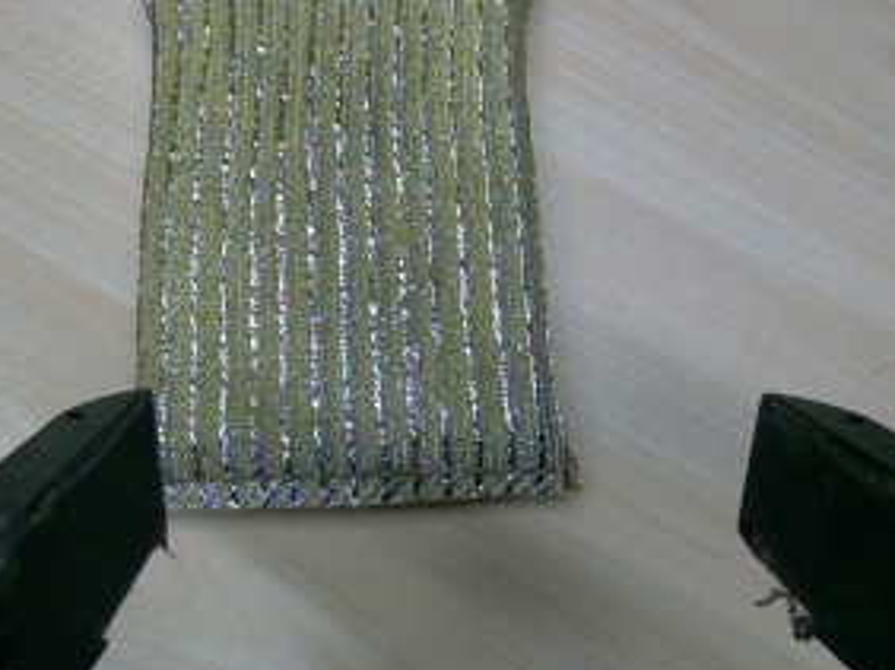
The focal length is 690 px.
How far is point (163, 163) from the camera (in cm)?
16.3
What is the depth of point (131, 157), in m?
0.167
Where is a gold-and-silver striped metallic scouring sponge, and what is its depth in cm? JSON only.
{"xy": [344, 325], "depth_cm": 15.6}
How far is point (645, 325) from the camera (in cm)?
15.5
